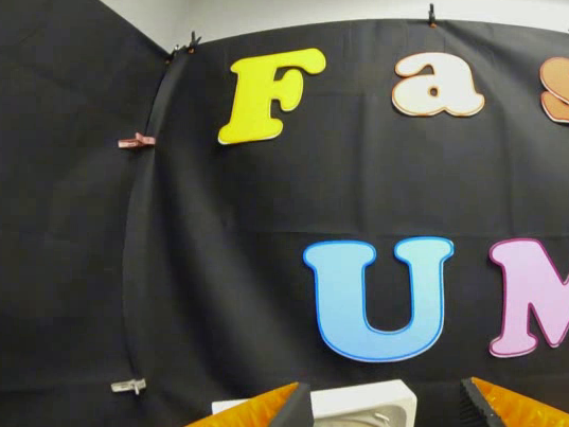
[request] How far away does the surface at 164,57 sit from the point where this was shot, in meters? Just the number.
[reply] 1.023
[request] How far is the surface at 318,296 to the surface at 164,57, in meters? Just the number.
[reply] 1.008
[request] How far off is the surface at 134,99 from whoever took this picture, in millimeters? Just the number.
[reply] 914
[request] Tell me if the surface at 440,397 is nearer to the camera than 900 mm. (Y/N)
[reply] Y.
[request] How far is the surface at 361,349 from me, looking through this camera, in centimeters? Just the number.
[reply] 66.8
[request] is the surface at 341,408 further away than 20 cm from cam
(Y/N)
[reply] Y.
